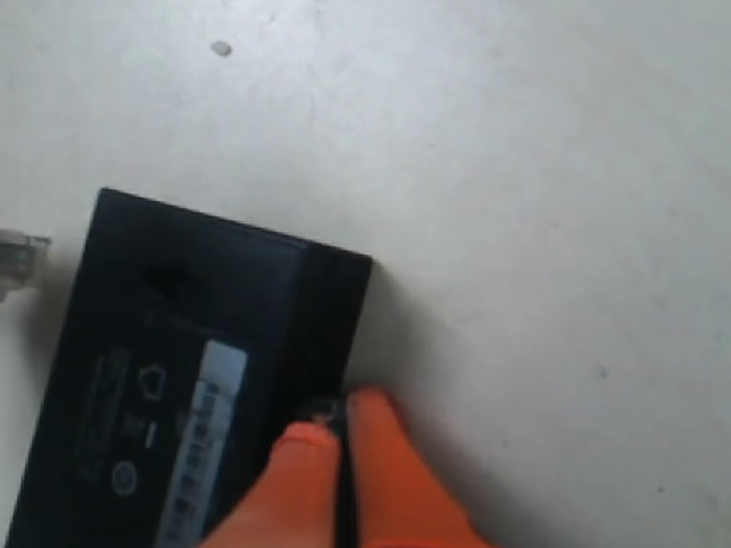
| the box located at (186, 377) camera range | 116 mm |
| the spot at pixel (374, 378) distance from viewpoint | 131 mm |
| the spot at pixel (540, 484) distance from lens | 115 mm |
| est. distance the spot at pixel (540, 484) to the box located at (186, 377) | 61 mm |
